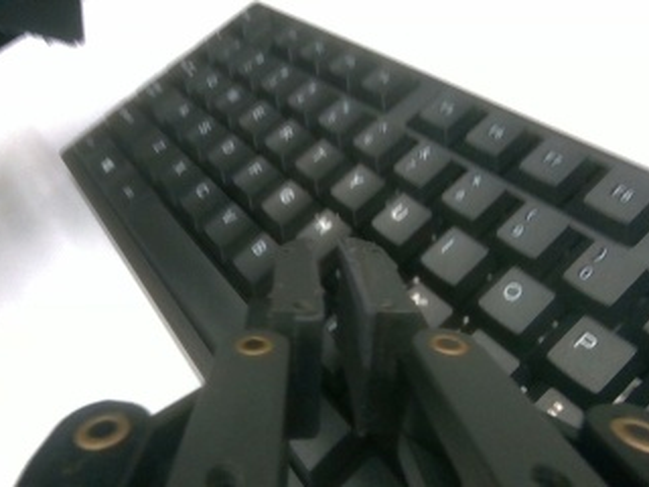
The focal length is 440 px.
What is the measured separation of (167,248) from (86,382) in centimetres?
5.6

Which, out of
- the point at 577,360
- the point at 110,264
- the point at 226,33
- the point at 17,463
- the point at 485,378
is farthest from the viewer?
the point at 226,33

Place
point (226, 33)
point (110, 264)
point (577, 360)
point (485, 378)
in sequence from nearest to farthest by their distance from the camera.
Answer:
1. point (485, 378)
2. point (577, 360)
3. point (110, 264)
4. point (226, 33)

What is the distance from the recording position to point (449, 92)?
0.508ft

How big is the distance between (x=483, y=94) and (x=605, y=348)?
4.55 inches

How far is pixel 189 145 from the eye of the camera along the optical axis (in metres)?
0.176

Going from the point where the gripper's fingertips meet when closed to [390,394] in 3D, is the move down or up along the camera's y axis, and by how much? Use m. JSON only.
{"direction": "down", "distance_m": 0.019}

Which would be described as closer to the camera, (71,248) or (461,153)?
(461,153)

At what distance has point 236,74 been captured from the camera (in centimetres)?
19.4

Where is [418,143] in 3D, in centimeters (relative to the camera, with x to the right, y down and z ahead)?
(3.1, -3.3, 14.9)

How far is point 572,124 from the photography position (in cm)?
16.5

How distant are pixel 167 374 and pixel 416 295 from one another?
87 millimetres

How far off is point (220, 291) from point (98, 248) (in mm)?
81

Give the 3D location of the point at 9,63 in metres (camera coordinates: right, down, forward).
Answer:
(-0.229, -0.131, 0.299)

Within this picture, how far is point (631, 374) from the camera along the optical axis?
0.100 metres

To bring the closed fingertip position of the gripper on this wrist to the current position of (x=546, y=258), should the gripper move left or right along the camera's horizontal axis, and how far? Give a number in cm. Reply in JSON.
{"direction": "right", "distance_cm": 5.7}

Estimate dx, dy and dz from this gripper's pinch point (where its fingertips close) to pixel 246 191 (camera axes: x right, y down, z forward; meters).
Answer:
(-0.027, -0.025, 0.040)

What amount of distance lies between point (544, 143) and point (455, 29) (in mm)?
102

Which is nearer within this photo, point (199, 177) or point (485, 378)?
point (485, 378)

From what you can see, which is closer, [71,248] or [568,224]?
[568,224]

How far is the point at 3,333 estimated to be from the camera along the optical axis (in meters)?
0.169

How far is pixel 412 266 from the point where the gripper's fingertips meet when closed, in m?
0.029

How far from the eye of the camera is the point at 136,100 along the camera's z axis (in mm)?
203

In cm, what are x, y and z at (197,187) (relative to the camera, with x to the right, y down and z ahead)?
(-4.7, -2.1, 16.1)

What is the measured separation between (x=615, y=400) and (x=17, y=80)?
360mm

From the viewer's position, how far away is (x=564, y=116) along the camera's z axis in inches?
6.59

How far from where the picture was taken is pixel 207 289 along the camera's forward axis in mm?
138
